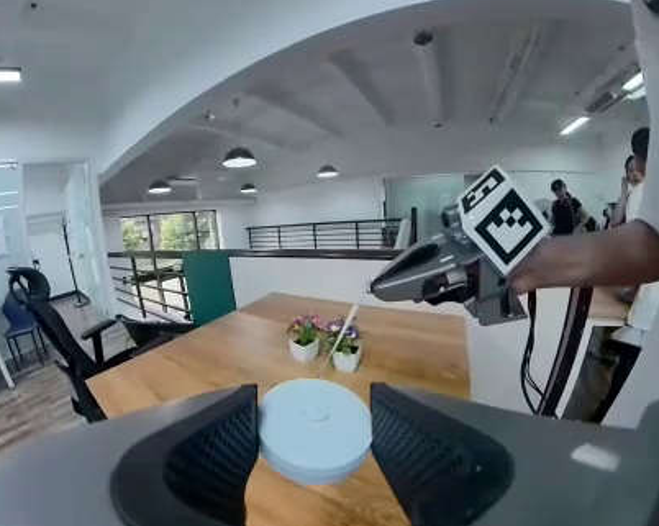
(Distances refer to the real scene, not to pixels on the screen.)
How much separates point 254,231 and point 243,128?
4.169m

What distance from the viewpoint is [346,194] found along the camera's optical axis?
7227 mm

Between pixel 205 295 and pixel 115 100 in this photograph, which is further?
pixel 115 100

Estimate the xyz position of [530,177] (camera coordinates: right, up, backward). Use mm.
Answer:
(5211, 2206, -5323)

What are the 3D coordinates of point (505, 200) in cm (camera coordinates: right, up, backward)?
(15.4, 5.5, -19.1)

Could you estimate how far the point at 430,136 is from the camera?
19.807 feet

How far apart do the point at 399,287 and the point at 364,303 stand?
908 millimetres

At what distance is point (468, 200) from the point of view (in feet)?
0.795

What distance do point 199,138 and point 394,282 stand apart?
644.2 centimetres

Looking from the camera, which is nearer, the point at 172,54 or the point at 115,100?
the point at 172,54

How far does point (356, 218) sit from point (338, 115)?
9.669ft

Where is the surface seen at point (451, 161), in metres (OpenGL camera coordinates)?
(3.254, 2.692, -6.017)

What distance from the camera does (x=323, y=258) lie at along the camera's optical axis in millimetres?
1207

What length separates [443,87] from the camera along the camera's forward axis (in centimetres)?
406.3

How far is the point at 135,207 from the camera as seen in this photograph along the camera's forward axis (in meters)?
5.009

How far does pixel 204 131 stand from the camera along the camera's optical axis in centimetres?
475.3

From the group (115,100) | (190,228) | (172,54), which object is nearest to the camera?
(172,54)

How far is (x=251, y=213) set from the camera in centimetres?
865.1

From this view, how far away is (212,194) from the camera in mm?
6134

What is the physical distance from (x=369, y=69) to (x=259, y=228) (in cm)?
615.8

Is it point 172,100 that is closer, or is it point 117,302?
point 172,100

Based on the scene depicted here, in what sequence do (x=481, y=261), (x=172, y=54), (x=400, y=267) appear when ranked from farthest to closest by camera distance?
(x=172, y=54), (x=400, y=267), (x=481, y=261)

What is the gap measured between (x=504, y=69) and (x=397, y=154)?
3.563 meters
